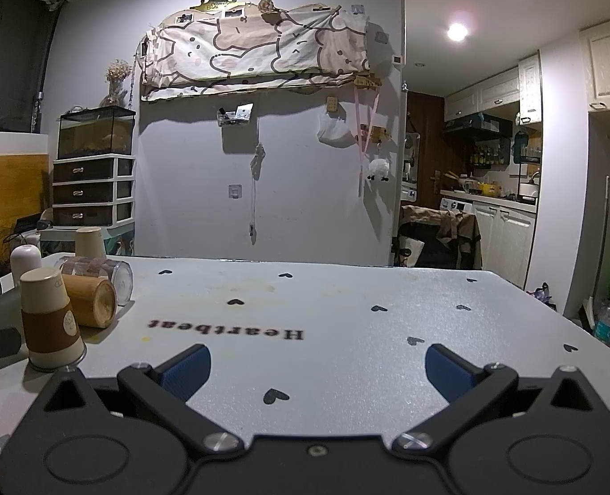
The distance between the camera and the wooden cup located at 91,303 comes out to 0.37m.
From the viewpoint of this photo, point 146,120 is 1.27m away.
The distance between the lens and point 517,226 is 1.94m.
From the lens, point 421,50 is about 2.11m away.
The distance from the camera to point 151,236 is 1.37m.
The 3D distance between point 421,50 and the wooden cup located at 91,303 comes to 2.63m.
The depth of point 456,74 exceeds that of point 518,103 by 0.44m.
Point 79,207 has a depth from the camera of 1.11m.
